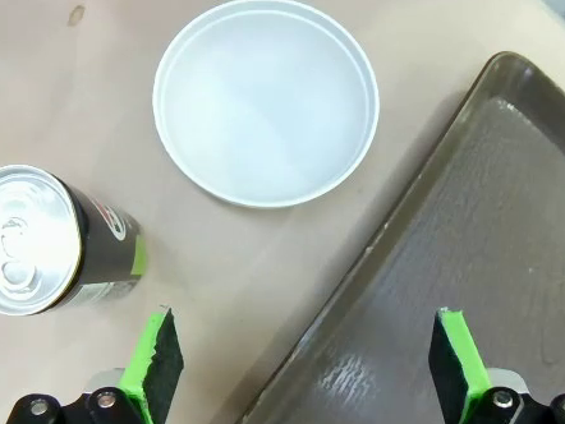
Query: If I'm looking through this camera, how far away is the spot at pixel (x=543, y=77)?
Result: roughly 26.9 centimeters
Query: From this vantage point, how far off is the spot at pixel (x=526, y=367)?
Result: roughly 26.2 centimeters
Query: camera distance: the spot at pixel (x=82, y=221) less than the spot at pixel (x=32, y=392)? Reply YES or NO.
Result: YES
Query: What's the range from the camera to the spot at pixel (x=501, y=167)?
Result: roughly 28.1 centimeters
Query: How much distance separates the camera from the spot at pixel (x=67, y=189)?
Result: roughly 14.6 centimeters
